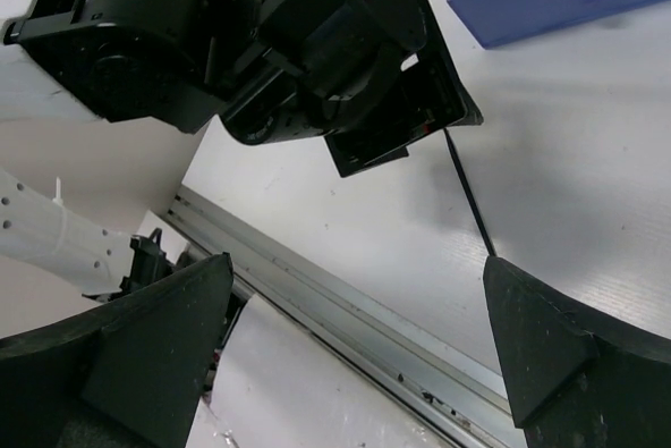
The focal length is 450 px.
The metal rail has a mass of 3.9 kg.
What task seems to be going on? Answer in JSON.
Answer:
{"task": "handling a thin black rod, perhaps passing it between two robot arms"}
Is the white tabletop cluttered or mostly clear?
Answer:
The white tabletop is mostly clear.
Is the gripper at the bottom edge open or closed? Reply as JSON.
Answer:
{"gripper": "open"}
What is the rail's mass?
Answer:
3.9 kg
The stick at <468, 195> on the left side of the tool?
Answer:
no
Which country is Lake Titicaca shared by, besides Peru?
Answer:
Bolivia
